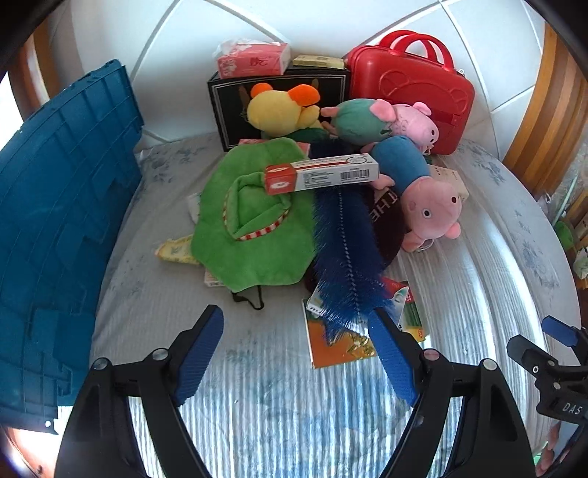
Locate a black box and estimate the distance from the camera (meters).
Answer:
(228,99), 0.351 meters

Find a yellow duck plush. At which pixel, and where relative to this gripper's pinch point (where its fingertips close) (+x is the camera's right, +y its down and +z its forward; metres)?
(283, 109), offset (-0.012, -0.224, 0.133)

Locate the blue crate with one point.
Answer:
(63, 221)

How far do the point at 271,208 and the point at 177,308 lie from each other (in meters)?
0.204

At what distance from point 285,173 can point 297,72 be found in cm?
23.5

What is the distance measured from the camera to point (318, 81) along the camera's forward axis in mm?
316

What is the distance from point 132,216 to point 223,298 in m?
0.300

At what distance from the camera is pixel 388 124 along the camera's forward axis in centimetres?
26.4

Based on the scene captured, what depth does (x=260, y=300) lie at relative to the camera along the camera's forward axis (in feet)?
0.988

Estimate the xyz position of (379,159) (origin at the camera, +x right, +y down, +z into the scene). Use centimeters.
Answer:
(11.3, -11.6, 26.2)

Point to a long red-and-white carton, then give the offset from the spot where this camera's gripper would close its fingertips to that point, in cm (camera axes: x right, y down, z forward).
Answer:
(322, 173), offset (3.1, -11.3, 9.4)

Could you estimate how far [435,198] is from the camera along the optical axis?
21.6cm

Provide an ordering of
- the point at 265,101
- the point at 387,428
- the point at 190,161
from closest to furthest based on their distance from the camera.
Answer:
the point at 387,428 → the point at 265,101 → the point at 190,161

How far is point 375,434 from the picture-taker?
0.197 meters

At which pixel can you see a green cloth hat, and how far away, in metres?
[254,224], 0.260 metres

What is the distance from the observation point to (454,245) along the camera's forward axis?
1.113 feet

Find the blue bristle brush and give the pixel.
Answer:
(346, 250)

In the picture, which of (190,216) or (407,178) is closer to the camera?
(407,178)

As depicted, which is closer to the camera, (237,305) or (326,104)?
(237,305)

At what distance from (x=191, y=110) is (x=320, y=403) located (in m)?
0.715

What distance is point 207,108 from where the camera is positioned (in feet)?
1.665

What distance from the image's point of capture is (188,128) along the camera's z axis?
0.548 metres

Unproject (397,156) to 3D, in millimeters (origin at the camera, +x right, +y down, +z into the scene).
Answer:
(132, -116, 246)
